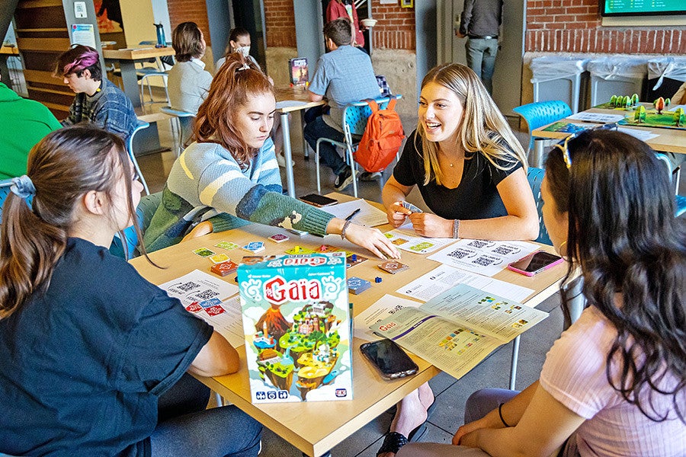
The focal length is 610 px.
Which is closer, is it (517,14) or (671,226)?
(671,226)

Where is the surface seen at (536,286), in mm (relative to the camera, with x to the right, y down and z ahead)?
(510, 151, 1600)

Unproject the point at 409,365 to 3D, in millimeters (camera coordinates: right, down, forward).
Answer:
(137, 282, 1249)

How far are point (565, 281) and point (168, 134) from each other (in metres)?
6.91

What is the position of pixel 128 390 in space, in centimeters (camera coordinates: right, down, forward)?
(-42, 32, 119)

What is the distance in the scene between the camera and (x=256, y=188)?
1.98 m

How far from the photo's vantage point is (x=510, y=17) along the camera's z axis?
6754 millimetres

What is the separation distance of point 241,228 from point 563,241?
48.4 inches

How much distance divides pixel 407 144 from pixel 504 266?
789 mm

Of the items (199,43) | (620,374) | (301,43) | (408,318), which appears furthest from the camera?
(301,43)

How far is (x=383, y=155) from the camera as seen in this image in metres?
4.41

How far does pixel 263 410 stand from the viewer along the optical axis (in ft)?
3.76

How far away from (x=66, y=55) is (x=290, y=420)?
12.8ft

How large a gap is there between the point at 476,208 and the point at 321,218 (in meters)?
0.60

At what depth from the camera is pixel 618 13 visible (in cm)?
594

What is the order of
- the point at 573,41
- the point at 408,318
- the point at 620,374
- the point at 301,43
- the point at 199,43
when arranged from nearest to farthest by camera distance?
the point at 620,374 → the point at 408,318 → the point at 199,43 → the point at 573,41 → the point at 301,43

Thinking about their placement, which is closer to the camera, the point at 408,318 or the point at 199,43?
the point at 408,318

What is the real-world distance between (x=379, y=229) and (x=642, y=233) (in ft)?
3.73

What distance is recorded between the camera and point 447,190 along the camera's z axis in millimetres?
2207

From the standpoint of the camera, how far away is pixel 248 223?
86.5 inches

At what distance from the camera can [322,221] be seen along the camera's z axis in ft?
6.22

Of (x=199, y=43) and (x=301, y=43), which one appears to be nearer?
(x=199, y=43)

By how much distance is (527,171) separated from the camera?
2.21 meters
